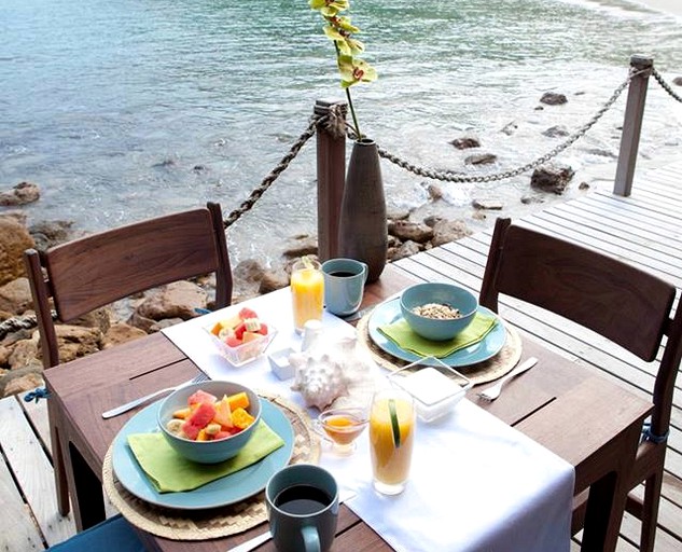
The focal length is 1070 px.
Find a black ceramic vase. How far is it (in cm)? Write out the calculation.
Position in the image: (364, 210)
Opposite edges: (363, 138), (367, 281)
Span in the image = √((367 − 363)² + (281 − 138)²) = 143 px
Physical span ≈ 29.5 cm
Distance from the camera = focal length × physical span / span in the image = 1070 × 29.5 / 143 = 220.7 cm
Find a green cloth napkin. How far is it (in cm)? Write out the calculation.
Position in the image: (192, 471)
Opposite edges: (141, 466), (283, 443)
Span in the image = √((283 − 141)² + (466 − 443)²) = 144 px
Physical span ≈ 22.4 cm
Distance from the camera = focal length × physical span / span in the image = 1070 × 22.4 / 144 = 166.4 cm
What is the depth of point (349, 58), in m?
2.00
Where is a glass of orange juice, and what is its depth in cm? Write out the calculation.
Position in the image: (391, 439)
Opposite edges: (389, 494), (393, 388)
Span in the image = √((393 − 389)² + (494 − 388)²) = 106 px
Physical span ≈ 16.0 cm
Distance from the camera = focal length × physical span / span in the image = 1070 × 16.0 / 106 = 161.5 cm
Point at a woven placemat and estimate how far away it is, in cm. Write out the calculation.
Position in the image: (212, 515)
Opposite edges: (133, 524), (318, 446)
Span in the image = √((318 − 133)² + (524 − 446)²) = 201 px
Physical span ≈ 29.7 cm
Distance from the camera = focal length × physical span / span in the image = 1070 × 29.7 / 201 = 158.1 cm
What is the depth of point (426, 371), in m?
1.85
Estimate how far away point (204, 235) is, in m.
2.46
